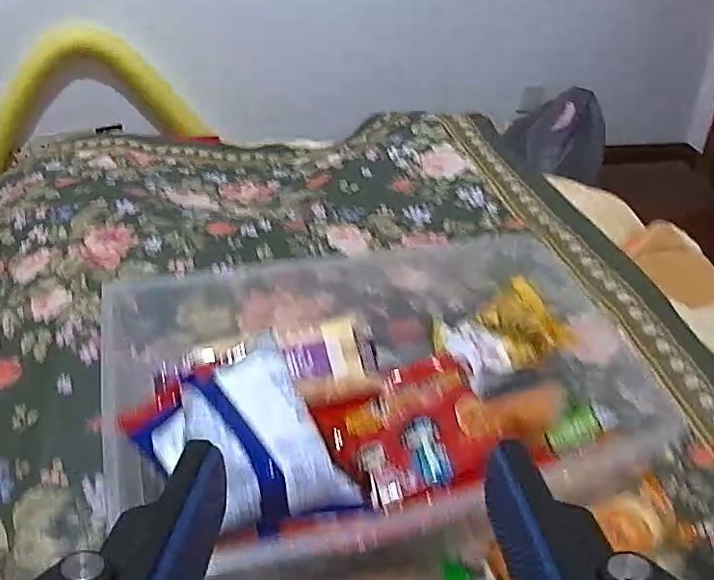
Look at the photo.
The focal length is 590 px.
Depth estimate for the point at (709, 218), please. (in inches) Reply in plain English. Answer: Close to 70.6 in.
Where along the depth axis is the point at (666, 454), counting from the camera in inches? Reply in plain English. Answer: That's 12.3 in.
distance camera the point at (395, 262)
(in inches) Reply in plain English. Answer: Approximately 13.1 in.
